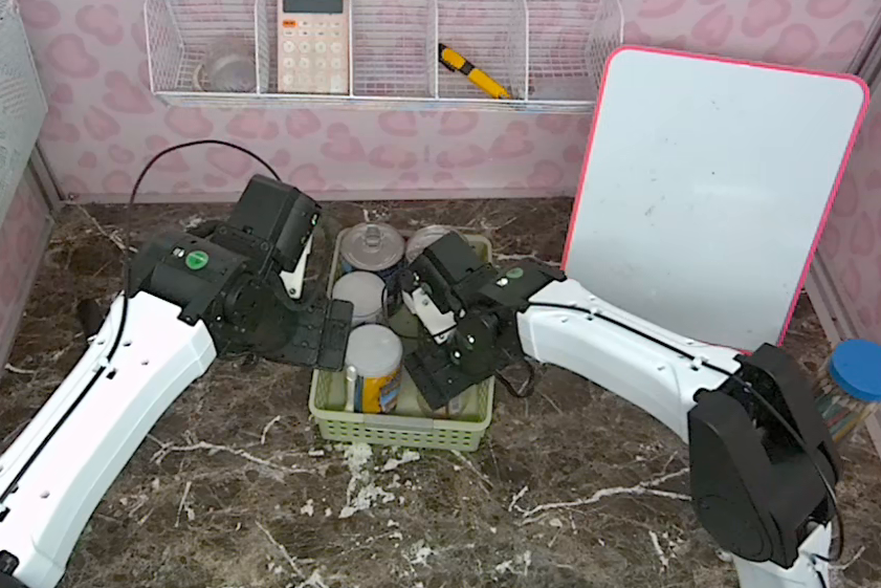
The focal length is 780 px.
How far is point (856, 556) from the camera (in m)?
0.871
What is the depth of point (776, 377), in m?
0.536
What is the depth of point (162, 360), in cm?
49.0
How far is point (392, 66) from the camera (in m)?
1.041
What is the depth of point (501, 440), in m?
0.966
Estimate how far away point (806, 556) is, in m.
0.560
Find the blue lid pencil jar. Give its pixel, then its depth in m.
(864, 373), 0.796 m
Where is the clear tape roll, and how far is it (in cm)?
(233, 74), 98.8 cm
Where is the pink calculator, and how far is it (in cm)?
(313, 23), 96.3 cm
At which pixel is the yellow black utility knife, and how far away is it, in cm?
(452, 61), 100.7 cm
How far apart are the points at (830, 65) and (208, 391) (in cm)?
95.9
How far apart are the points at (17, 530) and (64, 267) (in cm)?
79.1
